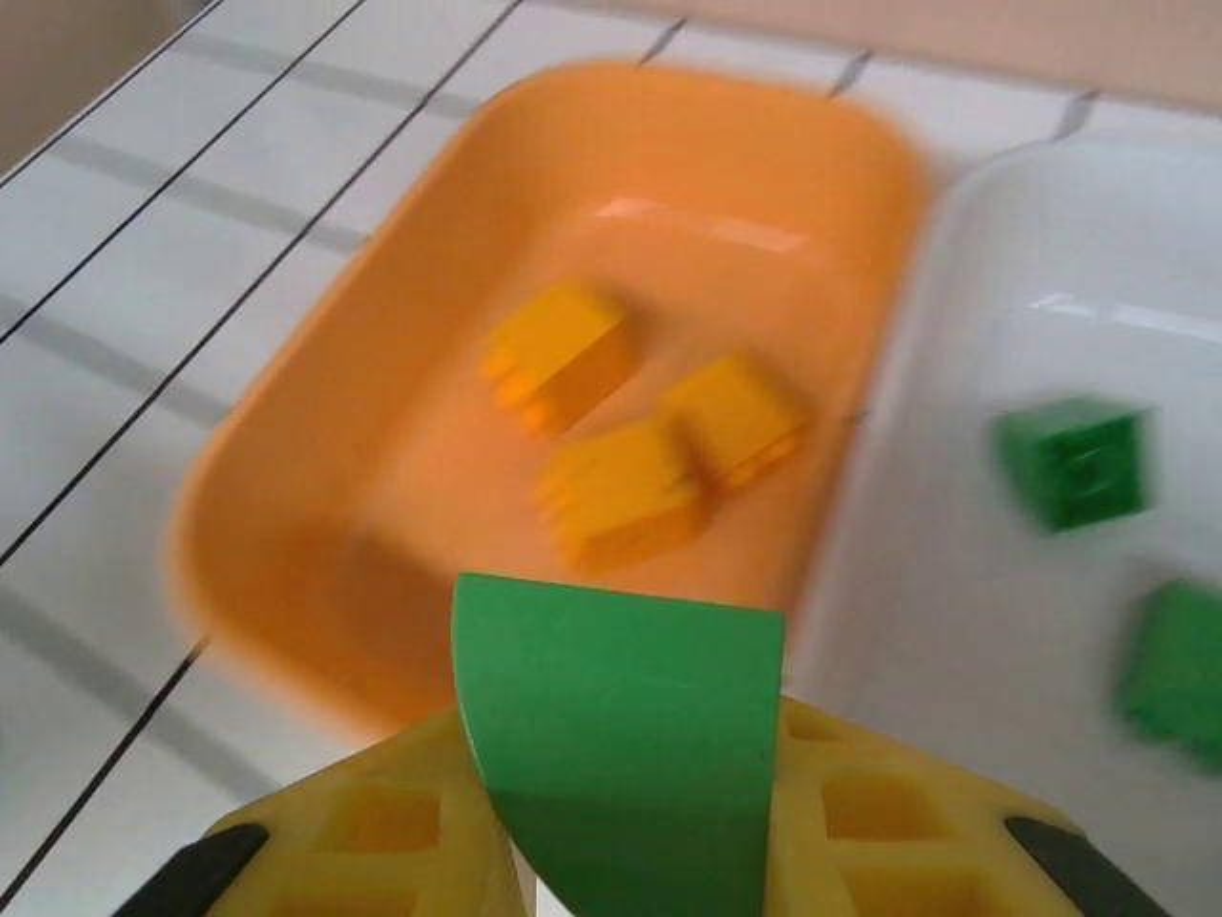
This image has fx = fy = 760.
Q1. If a grasp were aimed at the exact centre of this view, on which side of the green lego @ 1072,449 would the gripper close, left or right?
A1. left

Q2. If I put my fingers on the right side of the green lego @ 1072,449, from the camera's view, are they between the green lego @ 1072,449 and the yellow brick @ 562,352?
A2. no

